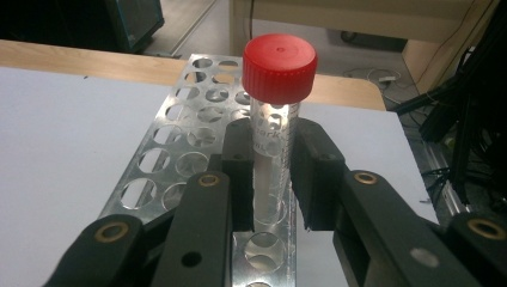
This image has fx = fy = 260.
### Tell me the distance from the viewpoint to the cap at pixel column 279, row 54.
66 millimetres

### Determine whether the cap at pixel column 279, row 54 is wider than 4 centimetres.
no

